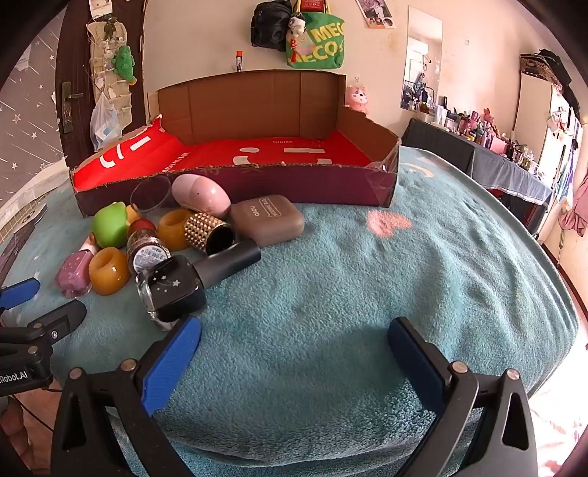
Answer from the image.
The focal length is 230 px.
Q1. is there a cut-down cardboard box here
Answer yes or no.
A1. yes

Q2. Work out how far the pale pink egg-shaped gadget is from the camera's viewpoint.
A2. The pale pink egg-shaped gadget sits about 145 millimetres away.

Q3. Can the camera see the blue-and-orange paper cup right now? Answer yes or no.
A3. no

